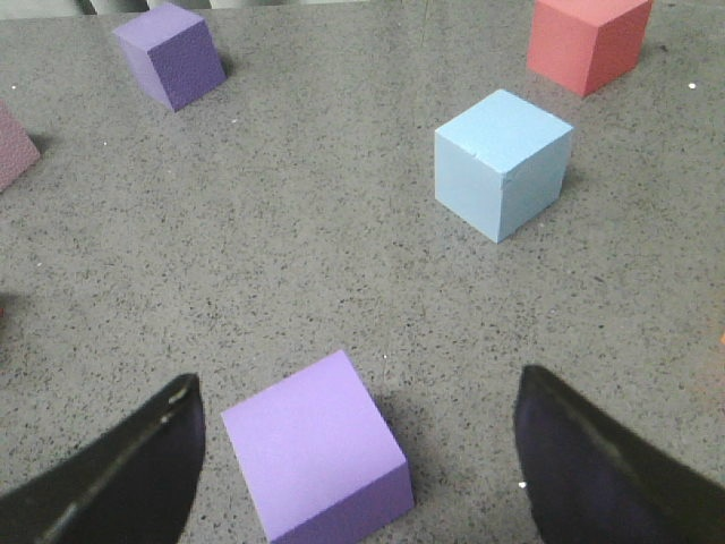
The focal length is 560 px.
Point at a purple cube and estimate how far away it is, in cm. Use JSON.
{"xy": [323, 464], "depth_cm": 22.7}
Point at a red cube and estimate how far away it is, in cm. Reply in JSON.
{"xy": [585, 44], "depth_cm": 41.9}
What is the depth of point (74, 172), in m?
0.465
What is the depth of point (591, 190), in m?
0.385
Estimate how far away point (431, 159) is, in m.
0.425
